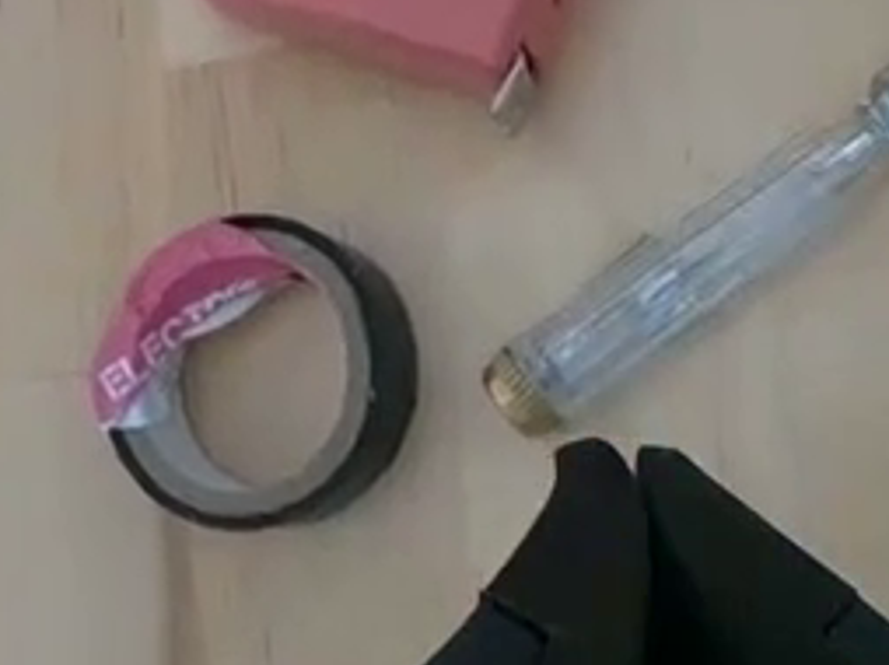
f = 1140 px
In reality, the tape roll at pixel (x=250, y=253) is 0.043 metres wide.
